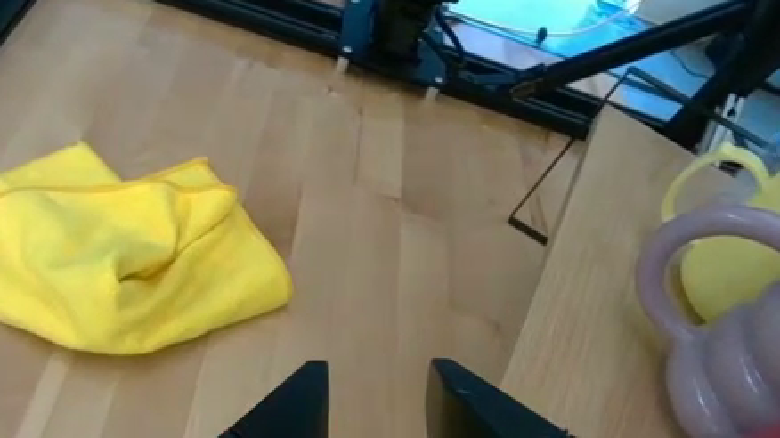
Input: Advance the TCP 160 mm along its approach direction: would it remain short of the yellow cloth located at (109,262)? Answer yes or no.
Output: yes
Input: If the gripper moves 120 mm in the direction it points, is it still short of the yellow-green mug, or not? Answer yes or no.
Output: yes
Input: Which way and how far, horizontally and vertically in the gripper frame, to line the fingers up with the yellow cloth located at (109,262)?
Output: left: 143 mm, then down: 52 mm
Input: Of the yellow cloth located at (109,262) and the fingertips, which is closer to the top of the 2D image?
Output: the yellow cloth located at (109,262)
